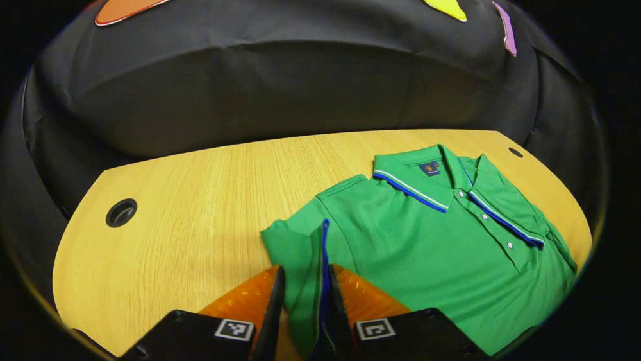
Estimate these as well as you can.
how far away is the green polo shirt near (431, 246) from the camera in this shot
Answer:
~15.6 cm.
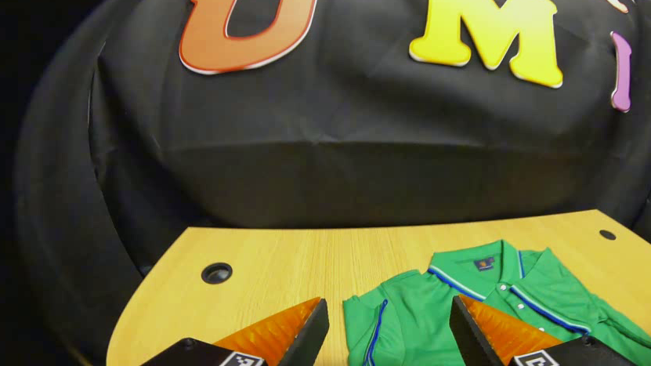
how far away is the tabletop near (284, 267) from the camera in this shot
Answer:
~36.1 cm.
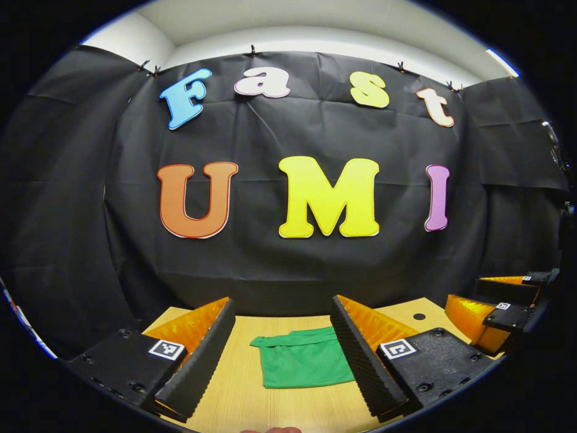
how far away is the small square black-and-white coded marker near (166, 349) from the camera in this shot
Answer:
~5.2 cm.
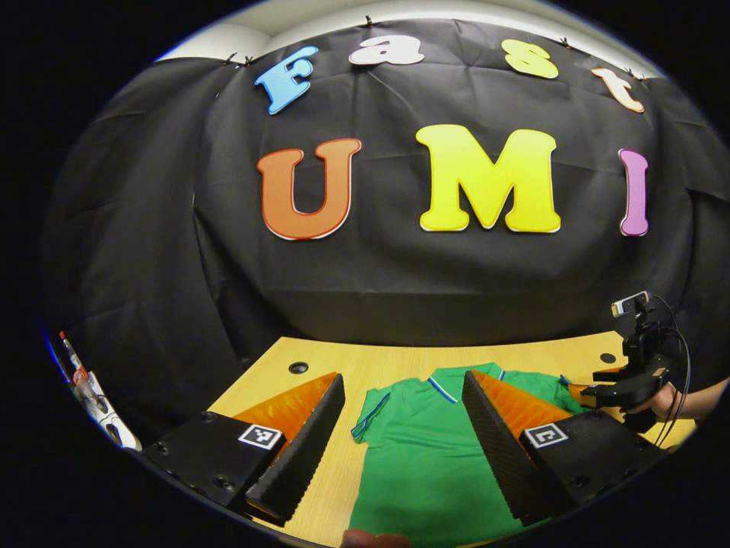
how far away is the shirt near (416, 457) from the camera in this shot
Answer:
~27.0 cm.
